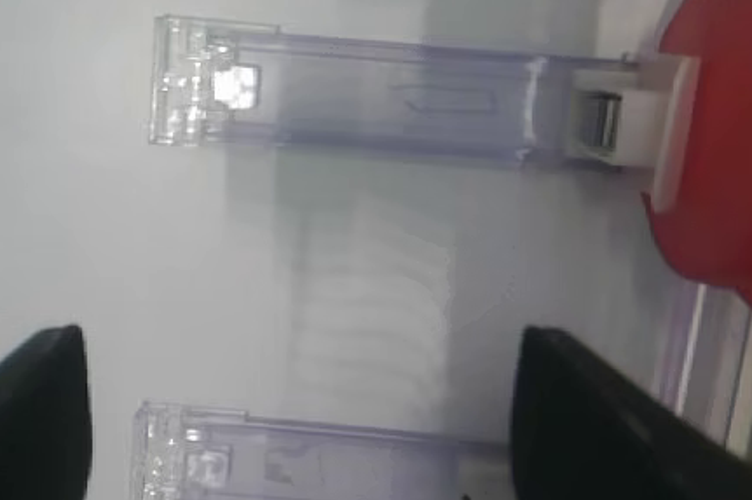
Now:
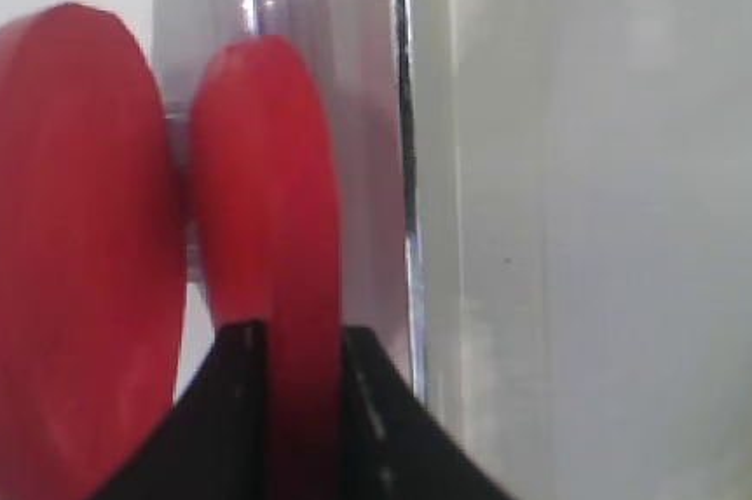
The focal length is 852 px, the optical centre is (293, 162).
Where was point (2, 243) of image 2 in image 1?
out of view
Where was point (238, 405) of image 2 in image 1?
on the gripper
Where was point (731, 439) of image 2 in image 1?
out of view
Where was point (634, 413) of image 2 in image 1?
out of view
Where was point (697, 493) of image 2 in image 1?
out of view
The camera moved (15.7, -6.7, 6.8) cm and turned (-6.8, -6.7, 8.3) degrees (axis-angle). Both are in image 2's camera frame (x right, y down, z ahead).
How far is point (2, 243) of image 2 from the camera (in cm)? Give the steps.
Same point in image 1: out of view, so can't triangulate
Estimated depth ~ 10.2 cm
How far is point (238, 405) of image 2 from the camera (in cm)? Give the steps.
Same point in image 1: it moves with the camera, so can't triangulate
Estimated depth ~ 9.3 cm
